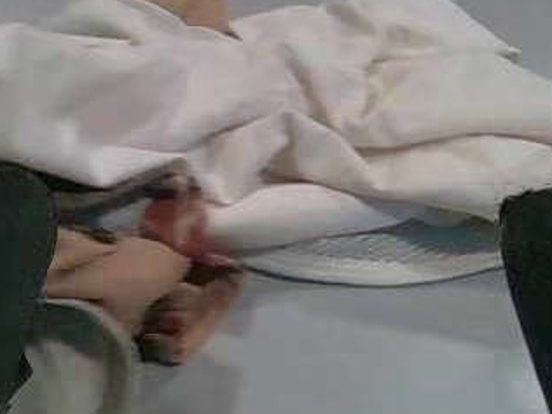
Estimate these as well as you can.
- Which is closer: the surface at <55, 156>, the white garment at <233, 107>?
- The surface at <55, 156>
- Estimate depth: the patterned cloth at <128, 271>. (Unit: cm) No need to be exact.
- 20 cm
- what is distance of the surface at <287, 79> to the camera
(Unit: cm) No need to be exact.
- 29 cm
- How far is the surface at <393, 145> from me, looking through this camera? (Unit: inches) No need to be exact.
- 10 in
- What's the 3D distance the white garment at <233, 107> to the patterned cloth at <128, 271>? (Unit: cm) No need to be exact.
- 8 cm
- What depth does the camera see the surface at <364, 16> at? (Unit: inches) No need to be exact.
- 13 in
